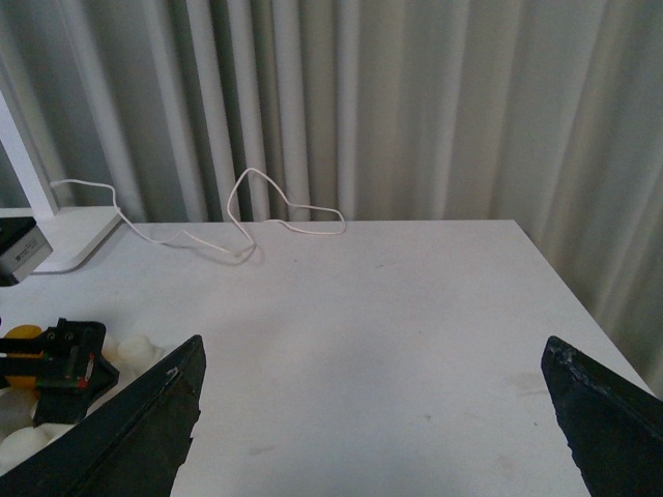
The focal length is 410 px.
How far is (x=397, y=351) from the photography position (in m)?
0.371

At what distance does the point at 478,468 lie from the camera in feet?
0.905

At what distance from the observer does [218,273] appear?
484 mm

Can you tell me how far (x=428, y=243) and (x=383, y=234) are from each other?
0.061 meters

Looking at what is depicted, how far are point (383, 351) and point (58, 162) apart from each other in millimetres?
542

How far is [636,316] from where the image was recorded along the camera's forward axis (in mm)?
679

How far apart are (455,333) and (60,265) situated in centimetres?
45.0

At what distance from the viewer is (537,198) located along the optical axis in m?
0.596

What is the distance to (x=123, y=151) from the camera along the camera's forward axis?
0.580 m

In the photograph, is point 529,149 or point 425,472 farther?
point 529,149

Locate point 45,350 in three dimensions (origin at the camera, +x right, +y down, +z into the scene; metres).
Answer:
(-0.191, 0.065, 0.272)

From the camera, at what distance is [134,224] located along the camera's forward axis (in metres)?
0.598

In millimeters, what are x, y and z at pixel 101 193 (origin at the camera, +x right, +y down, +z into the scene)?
(-353, -93, 627)

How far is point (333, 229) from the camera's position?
22.67 inches

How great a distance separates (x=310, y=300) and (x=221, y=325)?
9.4 centimetres

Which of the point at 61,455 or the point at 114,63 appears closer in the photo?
the point at 61,455

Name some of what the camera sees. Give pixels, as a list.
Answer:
- white cable (229,204)

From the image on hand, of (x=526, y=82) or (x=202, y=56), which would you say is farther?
(x=526, y=82)
